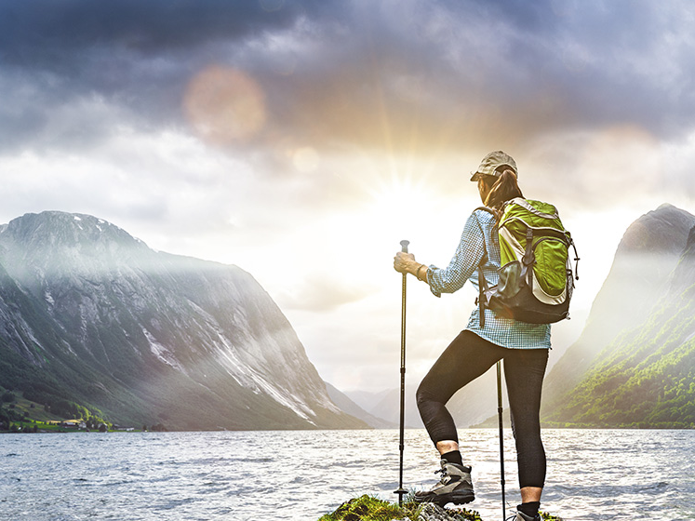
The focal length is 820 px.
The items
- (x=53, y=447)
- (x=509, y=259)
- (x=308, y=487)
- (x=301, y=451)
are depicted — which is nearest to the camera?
(x=509, y=259)

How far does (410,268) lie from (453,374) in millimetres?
1214

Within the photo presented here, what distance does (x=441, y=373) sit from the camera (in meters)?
8.17

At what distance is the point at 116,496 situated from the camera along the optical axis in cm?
2184

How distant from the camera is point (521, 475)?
26.8 ft

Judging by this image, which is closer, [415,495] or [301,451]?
[415,495]

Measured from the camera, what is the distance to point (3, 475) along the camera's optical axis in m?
33.0

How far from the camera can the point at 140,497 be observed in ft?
69.8

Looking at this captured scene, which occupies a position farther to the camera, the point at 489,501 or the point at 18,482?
the point at 18,482

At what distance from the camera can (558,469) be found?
102 feet

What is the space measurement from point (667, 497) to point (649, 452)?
3205 cm

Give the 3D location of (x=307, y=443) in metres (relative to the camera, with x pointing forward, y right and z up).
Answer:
(78.76, -3.64, -17.43)

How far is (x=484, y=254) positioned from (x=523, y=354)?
1.06 metres

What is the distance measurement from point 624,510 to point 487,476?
1025 cm

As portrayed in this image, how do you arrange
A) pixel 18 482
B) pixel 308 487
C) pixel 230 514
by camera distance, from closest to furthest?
pixel 230 514 < pixel 308 487 < pixel 18 482

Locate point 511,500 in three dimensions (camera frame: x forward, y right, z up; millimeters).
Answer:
(18094, 3660, -5330)

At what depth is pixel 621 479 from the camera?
25.8 metres

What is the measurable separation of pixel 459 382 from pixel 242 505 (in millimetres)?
10861

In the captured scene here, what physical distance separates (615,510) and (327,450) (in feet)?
129

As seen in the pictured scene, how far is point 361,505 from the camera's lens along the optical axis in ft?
32.1

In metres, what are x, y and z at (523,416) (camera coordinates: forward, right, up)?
(8.05, 1.75, -1.54)

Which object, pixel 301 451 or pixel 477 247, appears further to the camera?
pixel 301 451

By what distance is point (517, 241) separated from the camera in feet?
25.8
